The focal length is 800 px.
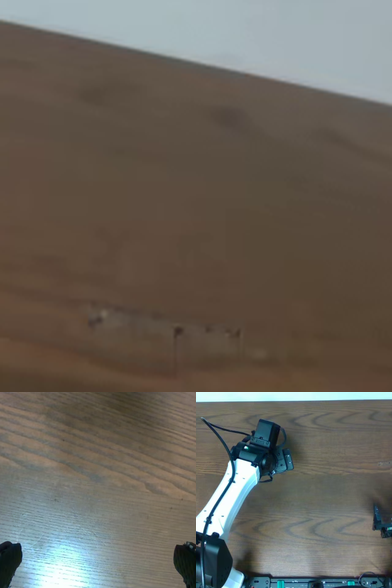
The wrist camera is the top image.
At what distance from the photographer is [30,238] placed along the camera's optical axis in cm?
38.9

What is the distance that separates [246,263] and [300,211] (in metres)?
0.07

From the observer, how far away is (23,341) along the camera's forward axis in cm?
33.3

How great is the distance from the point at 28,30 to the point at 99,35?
54 millimetres

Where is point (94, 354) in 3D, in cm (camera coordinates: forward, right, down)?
(34.0, -4.4, 6.7)

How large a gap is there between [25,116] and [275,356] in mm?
212

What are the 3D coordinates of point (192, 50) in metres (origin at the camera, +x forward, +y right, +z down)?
(0.614, -0.005, -0.110)

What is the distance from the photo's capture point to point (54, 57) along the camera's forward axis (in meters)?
0.56

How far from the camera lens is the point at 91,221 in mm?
416

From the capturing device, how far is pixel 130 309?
1.216 feet

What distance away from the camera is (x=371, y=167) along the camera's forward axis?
554mm

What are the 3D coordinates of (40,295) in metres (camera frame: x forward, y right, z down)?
(0.359, -0.071, 0.045)

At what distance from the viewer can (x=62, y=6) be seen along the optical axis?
23.08 inches

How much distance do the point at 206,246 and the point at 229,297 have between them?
38 millimetres

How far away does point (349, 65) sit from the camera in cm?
63.0

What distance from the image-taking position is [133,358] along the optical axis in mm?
347
